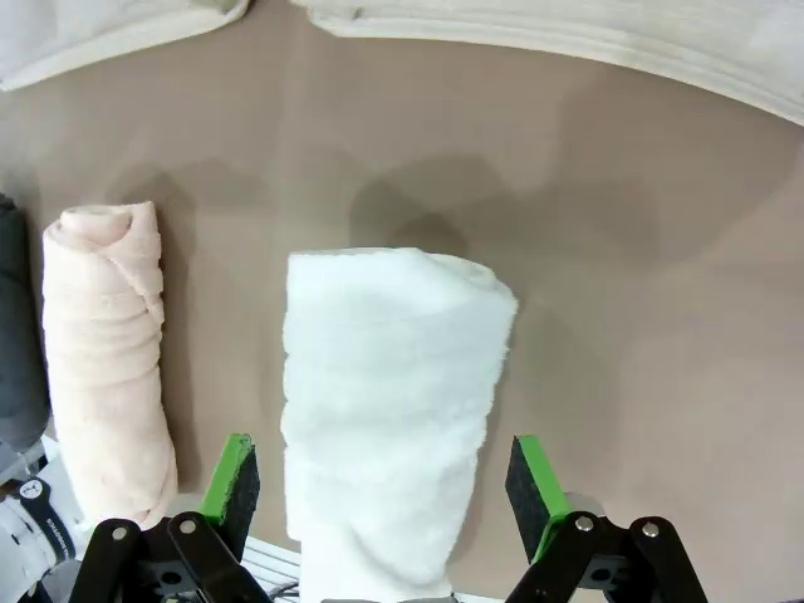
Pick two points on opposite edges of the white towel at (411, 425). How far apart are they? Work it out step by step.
Real span ≈ 7.7 cm
Endpoints: (281, 424), (486, 427)
Span in the image = √((486 - 281)² + (427 - 424)²) = 205 px
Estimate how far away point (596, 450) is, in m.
0.21
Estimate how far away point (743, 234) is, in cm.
15.9
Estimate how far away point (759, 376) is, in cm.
17.5
